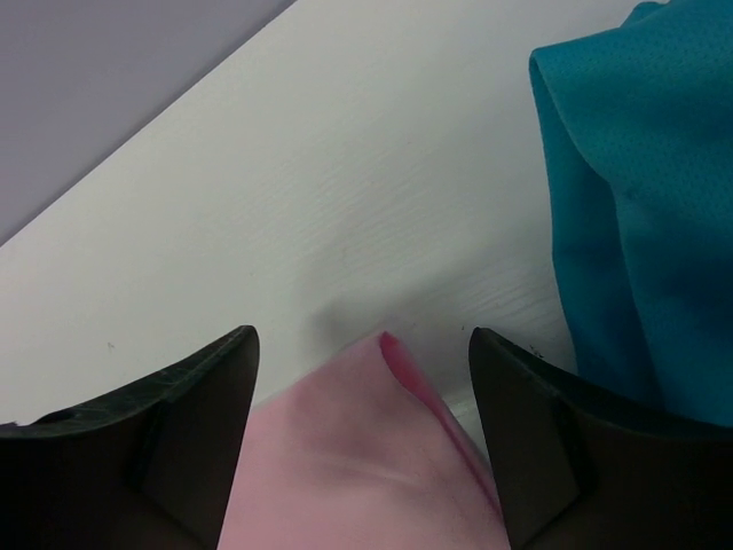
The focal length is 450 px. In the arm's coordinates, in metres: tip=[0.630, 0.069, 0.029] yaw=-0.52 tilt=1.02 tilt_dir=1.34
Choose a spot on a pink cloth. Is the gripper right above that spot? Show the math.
Pink cloth: pixel (357, 461)
Spot straight below the gripper: (377, 328)
Error right in the image ≈ -0.008 m
Error up in the image ≈ -0.048 m
Image right, in the arm's axes = (cos(yaw), sin(yaw)) = (cos(-0.52), sin(-0.52)) = (0.868, -0.497)
Image up, in the arm's axes = (-sin(yaw), cos(yaw)) = (0.497, 0.868)
Move = error right × image right + error up × image up = -0.008 × (0.868, -0.497) + (-0.048) × (0.497, 0.868) = (-0.031, -0.038) m
New position = tip + move = (0.630, 0.069) + (-0.031, -0.038) = (0.599, 0.031) m
Distance to move = √((-0.031)² + (-0.038)²) = 0.049 m
Lined up (within 0.02 m)? 0.049 ≥ 0.02, so no
